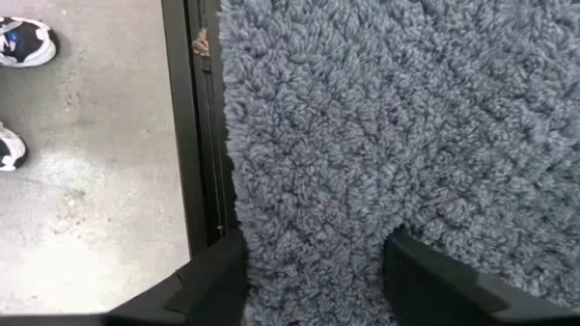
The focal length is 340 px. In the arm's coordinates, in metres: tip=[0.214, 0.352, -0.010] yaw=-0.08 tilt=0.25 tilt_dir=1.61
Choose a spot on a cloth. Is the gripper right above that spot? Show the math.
Cloth: pixel (423, 112)
Where the gripper would land: (319, 245)
Gap right in the picture ≈ 0.028 m
Gap up in the picture ≈ 0.040 m
Picture right, in the arm's axes = (cos(yaw), sin(yaw)) = (cos(-0.08), sin(-0.08)) = (0.997, -0.080)
Picture up, in the arm's axes = (-sin(yaw), cos(yaw)) = (0.080, 0.997)
Move = gap right × picture right + gap up × picture up = 0.028 × (0.997, -0.080) + 0.040 × (0.080, 0.997) = (0.031, 0.038) m
New position = tip + move = (0.214, 0.352) + (0.031, 0.038) = (0.245, 0.390) m
Length of the move = √(0.031² + 0.038²) = 0.049 m
Lined up (within 0.02 m)? 0.049 ≥ 0.02, so no
